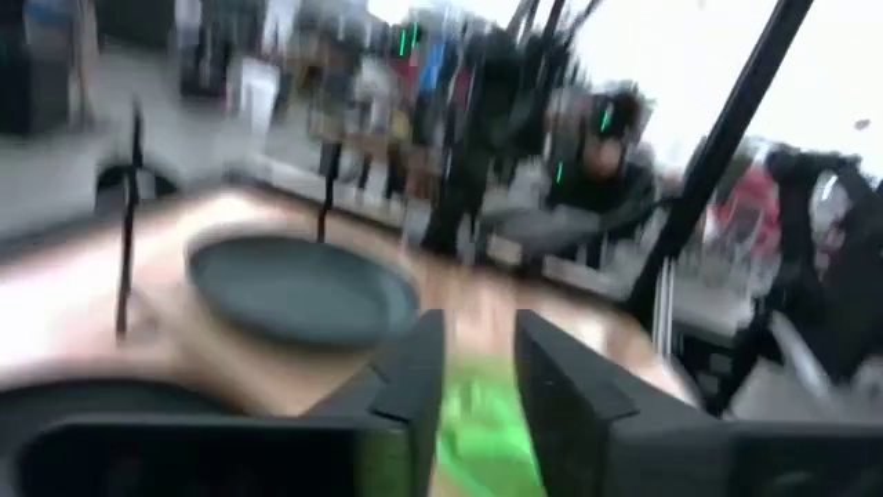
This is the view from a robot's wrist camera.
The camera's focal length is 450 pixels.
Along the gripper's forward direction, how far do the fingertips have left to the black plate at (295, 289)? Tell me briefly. About 27.8 centimeters.
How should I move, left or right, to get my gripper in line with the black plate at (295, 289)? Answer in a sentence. I'd say left.
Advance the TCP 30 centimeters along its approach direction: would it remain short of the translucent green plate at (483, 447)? No
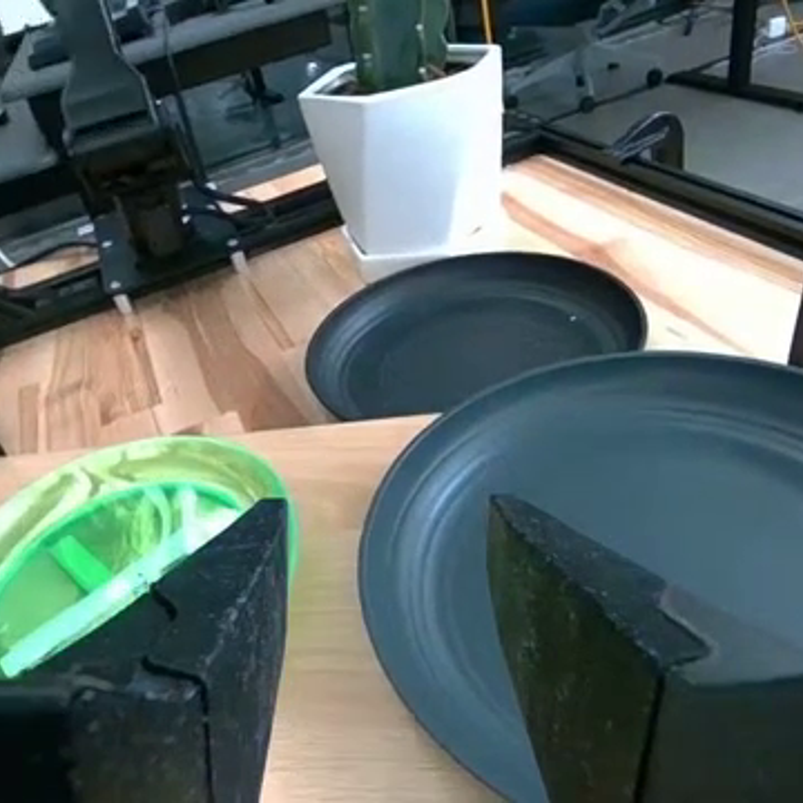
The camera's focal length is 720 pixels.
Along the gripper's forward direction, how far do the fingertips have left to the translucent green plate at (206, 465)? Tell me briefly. About 20.7 centimeters.
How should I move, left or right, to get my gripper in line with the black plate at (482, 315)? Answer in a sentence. I'd say right.
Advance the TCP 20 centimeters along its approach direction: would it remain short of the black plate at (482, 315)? Yes
